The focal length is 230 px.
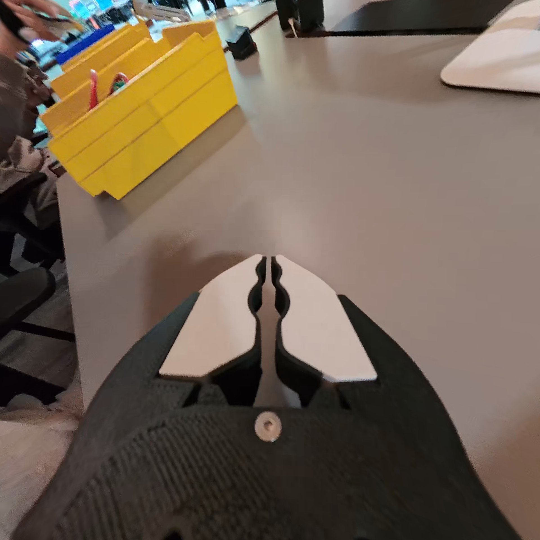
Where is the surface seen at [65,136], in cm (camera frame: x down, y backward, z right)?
(-16.4, -27.8, -25.1)

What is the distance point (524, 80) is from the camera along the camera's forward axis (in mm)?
210

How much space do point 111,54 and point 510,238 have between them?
33.64 inches

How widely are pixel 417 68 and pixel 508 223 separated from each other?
0.817 ft

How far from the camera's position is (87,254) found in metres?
0.317

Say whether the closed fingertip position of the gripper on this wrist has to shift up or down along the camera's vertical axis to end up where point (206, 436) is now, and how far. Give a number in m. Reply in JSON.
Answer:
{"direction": "down", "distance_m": 0.043}

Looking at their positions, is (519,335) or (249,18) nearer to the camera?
(519,335)

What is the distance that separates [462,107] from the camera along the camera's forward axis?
22.4 cm

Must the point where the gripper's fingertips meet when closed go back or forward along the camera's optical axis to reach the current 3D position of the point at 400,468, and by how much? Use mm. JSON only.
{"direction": "back", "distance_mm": 101}

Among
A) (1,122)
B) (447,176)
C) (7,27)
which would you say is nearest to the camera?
(447,176)

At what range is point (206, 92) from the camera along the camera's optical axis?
354 millimetres

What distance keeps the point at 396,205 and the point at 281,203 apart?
10.9 cm

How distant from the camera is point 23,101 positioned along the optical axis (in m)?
0.635

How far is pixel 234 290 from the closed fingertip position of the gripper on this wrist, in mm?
52

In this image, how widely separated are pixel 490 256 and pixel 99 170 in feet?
1.467

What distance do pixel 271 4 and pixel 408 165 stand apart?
0.790 meters

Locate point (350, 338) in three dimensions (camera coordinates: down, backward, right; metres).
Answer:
(0.023, -0.077, 0.027)

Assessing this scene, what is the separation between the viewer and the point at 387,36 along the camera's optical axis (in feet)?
1.130

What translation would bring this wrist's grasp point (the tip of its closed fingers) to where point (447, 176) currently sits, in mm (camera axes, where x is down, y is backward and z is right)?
(-72, -46, 151)

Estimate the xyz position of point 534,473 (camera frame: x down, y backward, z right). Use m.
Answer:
(0.092, -0.102, 0.119)

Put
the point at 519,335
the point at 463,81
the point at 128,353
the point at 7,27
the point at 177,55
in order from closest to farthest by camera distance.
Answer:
the point at 128,353 < the point at 519,335 < the point at 463,81 < the point at 177,55 < the point at 7,27

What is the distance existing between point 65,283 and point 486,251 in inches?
74.53

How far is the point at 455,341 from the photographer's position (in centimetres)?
13.5

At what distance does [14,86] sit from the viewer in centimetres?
60.1

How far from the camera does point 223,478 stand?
0.141 ft

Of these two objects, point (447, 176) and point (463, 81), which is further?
point (463, 81)

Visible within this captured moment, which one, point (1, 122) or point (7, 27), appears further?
point (1, 122)
